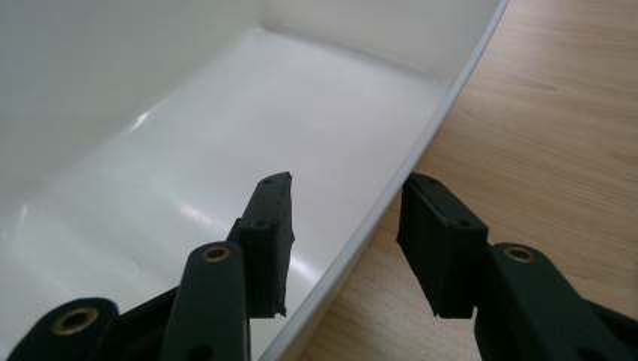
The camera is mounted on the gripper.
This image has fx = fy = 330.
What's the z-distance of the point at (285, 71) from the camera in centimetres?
25.5cm
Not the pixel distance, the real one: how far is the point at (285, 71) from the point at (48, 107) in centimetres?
15.1cm
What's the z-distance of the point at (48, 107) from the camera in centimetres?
17.9cm
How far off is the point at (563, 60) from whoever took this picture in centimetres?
25.9cm
